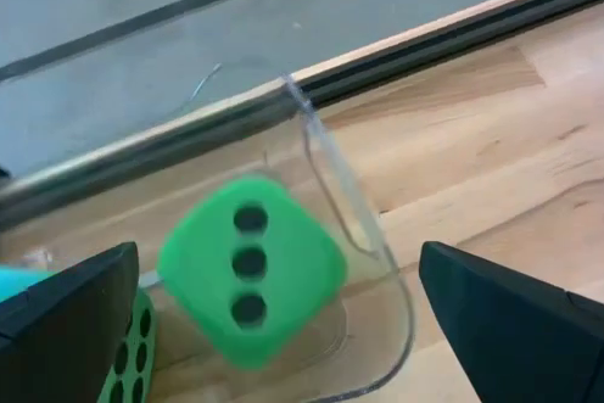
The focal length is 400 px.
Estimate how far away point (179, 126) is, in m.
0.312
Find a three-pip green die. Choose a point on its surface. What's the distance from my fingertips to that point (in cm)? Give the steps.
Where the fingertips would meet: pixel (282, 256), depth ≈ 11.0 cm
Three-pip green die: pixel (249, 268), depth ≈ 18.1 cm
Ahead = object depth - fingertip depth = 18.1 - 11.0 = 7.1 cm
Right of the fingertips ≈ -0.9 cm
Down from the fingertips ≈ 1.8 cm
Distance = √(ahead² + right² + down²) = √(7.1² + (-0.9)² + 1.8²) = 7.4 cm
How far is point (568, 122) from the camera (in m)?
0.284
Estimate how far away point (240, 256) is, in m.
0.183
